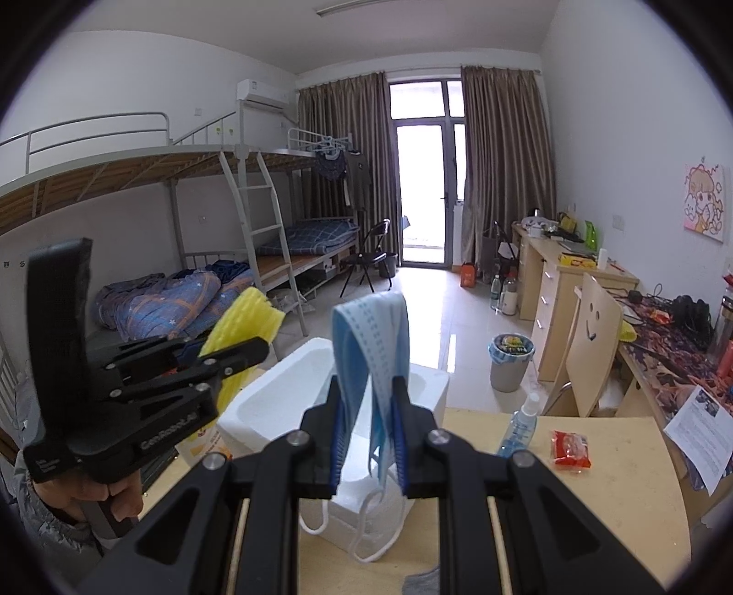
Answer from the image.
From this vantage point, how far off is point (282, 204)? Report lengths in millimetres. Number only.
3435
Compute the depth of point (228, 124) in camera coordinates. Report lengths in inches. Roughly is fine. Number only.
89
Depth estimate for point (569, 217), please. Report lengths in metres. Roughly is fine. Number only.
1.98
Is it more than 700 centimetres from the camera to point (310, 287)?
No
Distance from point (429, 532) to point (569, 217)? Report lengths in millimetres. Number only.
2737
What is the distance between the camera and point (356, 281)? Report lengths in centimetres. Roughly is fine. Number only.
328
